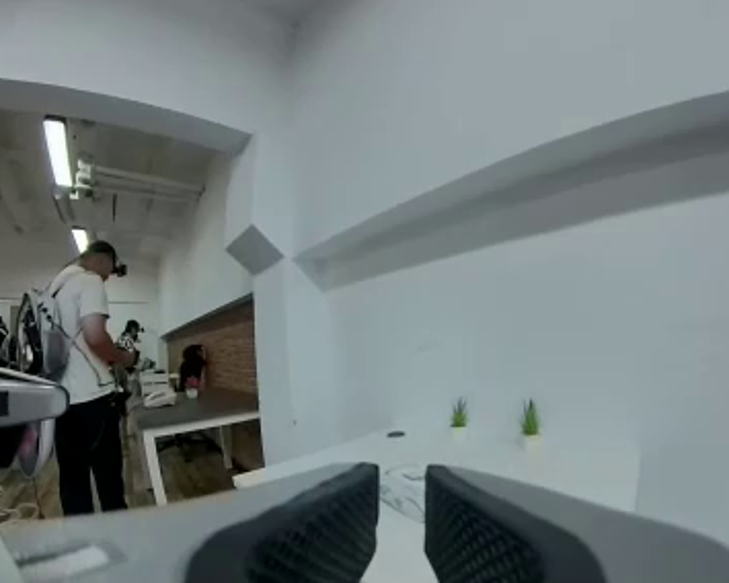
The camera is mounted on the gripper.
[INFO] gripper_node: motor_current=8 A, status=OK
At what distance from the camera does pixel [364, 216] appear?
~1.06 m
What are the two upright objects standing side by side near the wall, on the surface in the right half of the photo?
Small green potted plants
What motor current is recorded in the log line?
The recorded motor current is 8 A.
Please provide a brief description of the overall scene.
The photo shows an indoor workspace with pale walls, viewed from behind a pair of dark gripper fingers. A pale work surface with small potted plants is on the right, while people and a dark-topped table are visible in a further area on the left, beneath bright ceiling lights.
ok so the table located at [563, 458] and pixel [426, 35], which one is further away from the camera in this shot
pixel [426, 35]
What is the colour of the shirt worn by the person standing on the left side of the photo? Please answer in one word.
White
